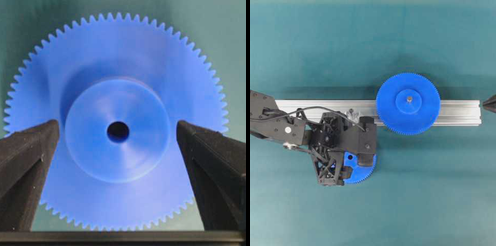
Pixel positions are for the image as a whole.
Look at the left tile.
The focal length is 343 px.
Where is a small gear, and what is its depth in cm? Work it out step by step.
Position in the image: (117, 122)
Endpoints: (72, 22), (166, 216)
Size in pixels = √((166 − 72)² + (216 − 22)²) = 216 px
True size ≈ 11.7 cm
Distance from the camera = focal length × true size ÷ size in pixels = 343 × 11.7 ÷ 216 = 18.6 cm
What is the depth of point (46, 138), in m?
0.142
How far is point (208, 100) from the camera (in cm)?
18.4
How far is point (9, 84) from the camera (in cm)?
18.5
